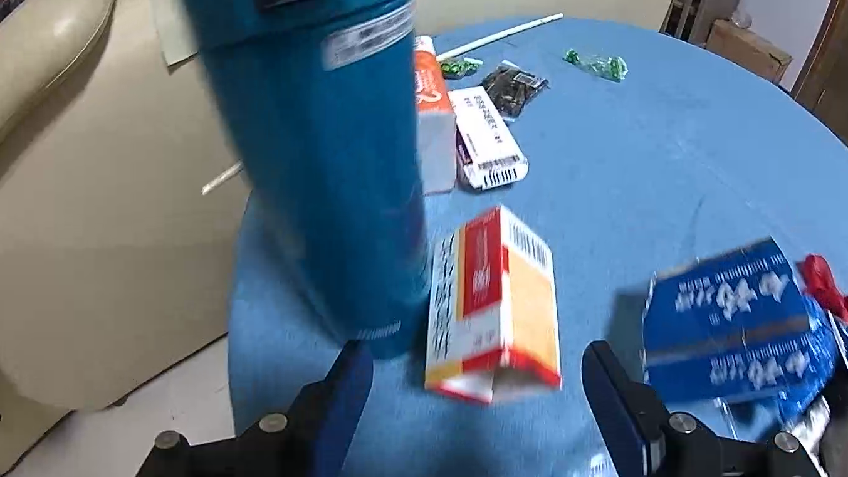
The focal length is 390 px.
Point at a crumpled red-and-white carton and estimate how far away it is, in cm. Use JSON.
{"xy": [494, 314], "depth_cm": 15.0}
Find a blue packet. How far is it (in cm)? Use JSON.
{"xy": [739, 326], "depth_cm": 14.8}
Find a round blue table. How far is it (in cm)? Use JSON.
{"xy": [664, 170], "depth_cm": 31.3}
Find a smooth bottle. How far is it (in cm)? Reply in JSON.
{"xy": [325, 120], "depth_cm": 8.8}
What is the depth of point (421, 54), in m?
0.27
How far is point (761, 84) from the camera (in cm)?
48.4
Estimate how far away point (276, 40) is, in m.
0.07
